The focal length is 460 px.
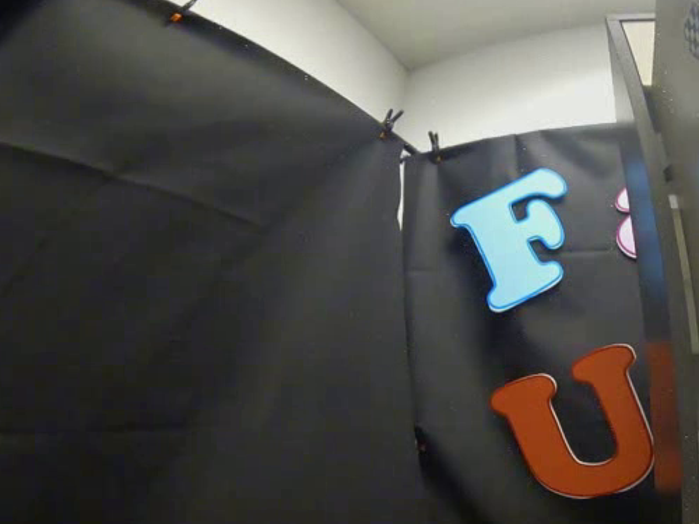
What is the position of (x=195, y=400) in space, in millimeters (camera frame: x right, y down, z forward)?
(-225, 184, 567)

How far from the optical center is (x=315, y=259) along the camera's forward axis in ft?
2.62

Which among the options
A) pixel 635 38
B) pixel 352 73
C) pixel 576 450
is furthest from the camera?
pixel 352 73

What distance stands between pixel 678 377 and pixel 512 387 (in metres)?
0.62

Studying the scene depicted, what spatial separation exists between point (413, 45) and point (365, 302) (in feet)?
4.83

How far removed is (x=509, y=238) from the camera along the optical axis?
0.92 metres

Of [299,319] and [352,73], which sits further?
[352,73]

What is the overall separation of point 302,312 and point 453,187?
0.52 m

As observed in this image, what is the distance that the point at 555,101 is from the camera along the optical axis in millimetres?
1381

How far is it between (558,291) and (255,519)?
0.73 meters

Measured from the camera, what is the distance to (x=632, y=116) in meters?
0.34

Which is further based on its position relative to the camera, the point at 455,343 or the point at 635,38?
the point at 455,343

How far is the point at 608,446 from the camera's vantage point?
2.215 feet

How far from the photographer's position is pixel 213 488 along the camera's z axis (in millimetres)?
529

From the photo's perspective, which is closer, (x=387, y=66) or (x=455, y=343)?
(x=455, y=343)

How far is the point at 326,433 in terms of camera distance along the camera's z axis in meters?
0.69

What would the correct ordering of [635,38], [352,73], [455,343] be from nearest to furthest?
[635,38] → [455,343] → [352,73]

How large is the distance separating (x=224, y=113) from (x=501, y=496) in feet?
3.17

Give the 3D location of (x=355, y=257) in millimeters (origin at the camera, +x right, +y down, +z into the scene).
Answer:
(12, -9, 878)

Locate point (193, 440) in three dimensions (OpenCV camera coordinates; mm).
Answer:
(-232, 237, 542)

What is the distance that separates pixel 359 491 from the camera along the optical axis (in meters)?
0.69

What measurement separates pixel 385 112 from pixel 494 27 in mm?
613

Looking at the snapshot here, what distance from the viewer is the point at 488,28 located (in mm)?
1631
